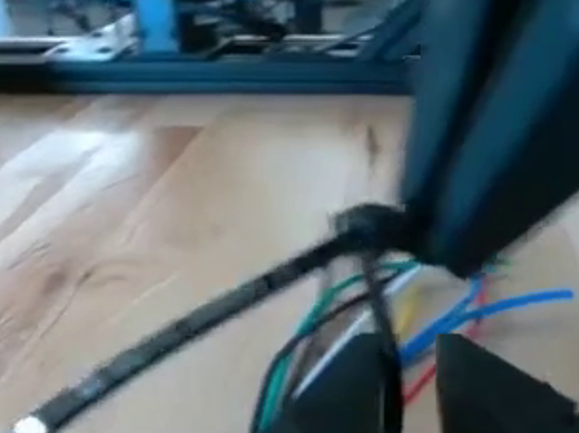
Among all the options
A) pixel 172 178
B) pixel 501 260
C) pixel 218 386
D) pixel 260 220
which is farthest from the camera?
pixel 172 178

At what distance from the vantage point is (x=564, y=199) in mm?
95

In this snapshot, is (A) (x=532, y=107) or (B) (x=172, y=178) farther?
(B) (x=172, y=178)

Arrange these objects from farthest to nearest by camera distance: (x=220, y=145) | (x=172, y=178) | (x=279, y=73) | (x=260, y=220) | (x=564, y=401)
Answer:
1. (x=279, y=73)
2. (x=220, y=145)
3. (x=172, y=178)
4. (x=260, y=220)
5. (x=564, y=401)

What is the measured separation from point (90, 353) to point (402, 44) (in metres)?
0.29

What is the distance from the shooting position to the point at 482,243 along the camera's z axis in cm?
9.3

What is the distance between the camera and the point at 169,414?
6.45 inches

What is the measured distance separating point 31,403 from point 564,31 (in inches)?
6.23

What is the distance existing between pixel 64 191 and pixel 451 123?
0.24 m

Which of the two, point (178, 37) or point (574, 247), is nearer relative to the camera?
point (574, 247)

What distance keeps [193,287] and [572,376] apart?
126 mm

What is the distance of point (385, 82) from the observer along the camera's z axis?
1.333ft

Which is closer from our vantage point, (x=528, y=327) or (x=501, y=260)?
(x=528, y=327)

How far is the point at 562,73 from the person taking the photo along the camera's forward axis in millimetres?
86

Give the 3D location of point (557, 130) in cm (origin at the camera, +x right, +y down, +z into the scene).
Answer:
(4.0, -1.3, 8.9)

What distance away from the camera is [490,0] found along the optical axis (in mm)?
99

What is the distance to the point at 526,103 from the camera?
8.8 centimetres

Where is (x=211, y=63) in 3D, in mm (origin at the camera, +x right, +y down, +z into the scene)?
(-50, -100, 422)

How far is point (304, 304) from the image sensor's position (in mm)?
205

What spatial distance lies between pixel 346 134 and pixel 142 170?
0.370 ft

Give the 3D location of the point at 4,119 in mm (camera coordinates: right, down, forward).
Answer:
(-173, -59, 401)

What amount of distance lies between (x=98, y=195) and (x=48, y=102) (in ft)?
0.56

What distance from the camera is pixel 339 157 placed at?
0.32m
